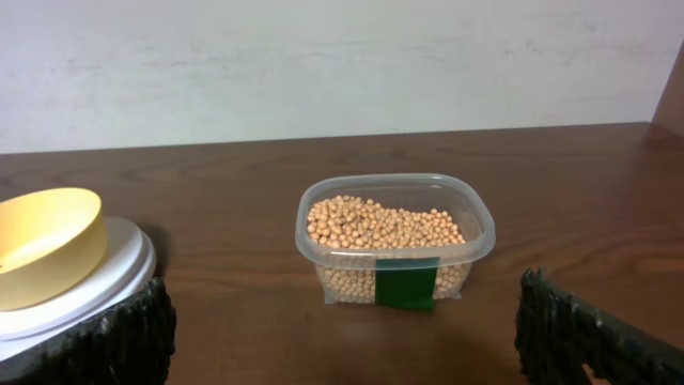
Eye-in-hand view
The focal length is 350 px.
| the white scale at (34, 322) lateral position vs fingertips | 23.3 cm to the left |
| fingertips to the pale yellow bowl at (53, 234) along approach axis | 20.2 cm |
| left/right shift for the pale yellow bowl | 26.8 cm to the left |
| distance from camera to the white scale | 26.2 cm |
